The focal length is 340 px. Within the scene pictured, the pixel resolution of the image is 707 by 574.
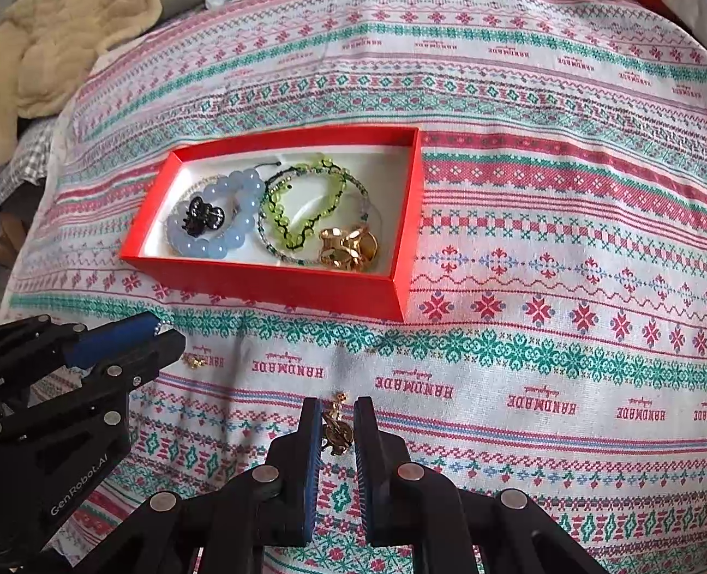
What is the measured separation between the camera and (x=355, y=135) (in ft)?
0.653

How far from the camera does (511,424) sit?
165 mm

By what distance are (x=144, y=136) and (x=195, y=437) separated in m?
0.350

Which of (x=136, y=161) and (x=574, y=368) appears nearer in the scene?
(x=574, y=368)

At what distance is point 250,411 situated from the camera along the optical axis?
20.1cm

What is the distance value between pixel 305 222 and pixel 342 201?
0.025 m

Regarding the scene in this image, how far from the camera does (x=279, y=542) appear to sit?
6.0cm

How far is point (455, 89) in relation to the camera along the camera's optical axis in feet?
0.853

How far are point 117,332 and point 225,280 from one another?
3.06 inches

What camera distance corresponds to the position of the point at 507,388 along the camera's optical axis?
0.173 meters

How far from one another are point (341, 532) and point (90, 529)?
24.9 centimetres

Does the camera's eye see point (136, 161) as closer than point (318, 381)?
No

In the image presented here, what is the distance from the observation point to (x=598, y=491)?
136mm

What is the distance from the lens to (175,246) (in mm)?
210

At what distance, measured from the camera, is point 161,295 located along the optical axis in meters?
0.243

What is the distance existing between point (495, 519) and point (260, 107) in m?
0.359

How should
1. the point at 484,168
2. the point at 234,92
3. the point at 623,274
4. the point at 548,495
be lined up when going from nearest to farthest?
the point at 548,495 → the point at 623,274 → the point at 484,168 → the point at 234,92

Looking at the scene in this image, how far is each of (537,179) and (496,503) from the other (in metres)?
0.230

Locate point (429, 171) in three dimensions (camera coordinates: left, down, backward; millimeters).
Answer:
(-57, -88, -240)

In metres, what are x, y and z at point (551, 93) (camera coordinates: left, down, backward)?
(-0.190, -0.192, -0.242)

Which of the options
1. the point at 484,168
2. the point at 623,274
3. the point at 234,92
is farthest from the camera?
the point at 234,92

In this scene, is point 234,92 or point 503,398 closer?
point 503,398

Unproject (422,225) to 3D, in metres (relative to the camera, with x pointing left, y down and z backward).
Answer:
(-0.048, -0.043, -0.228)
